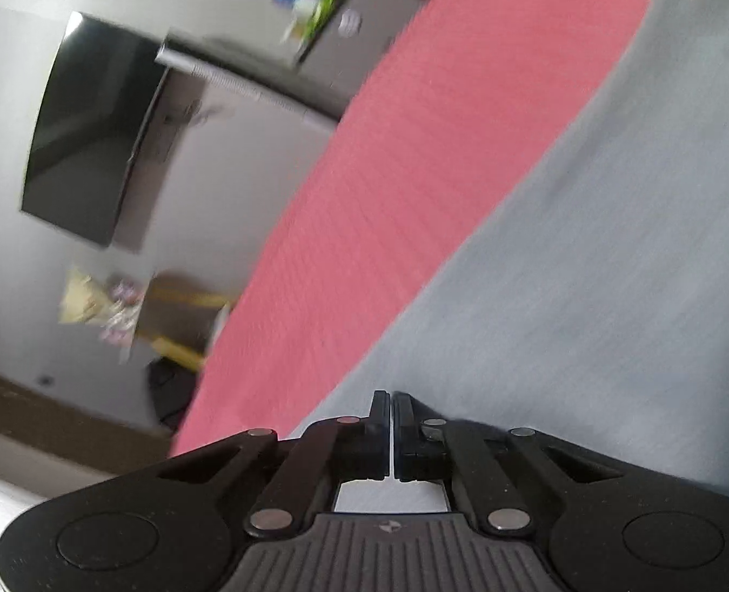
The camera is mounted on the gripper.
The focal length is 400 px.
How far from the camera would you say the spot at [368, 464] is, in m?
Somewhere near 0.092 meters.
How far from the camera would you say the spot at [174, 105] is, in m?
Somewhere near 1.504 meters.
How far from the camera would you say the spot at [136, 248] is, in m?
Somewhere near 1.840 meters.
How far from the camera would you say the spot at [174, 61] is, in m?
Somewhere near 1.173 meters.
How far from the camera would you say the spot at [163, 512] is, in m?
Somewhere near 0.054 meters.
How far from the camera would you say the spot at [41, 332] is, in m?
Somewhere near 1.961 meters.
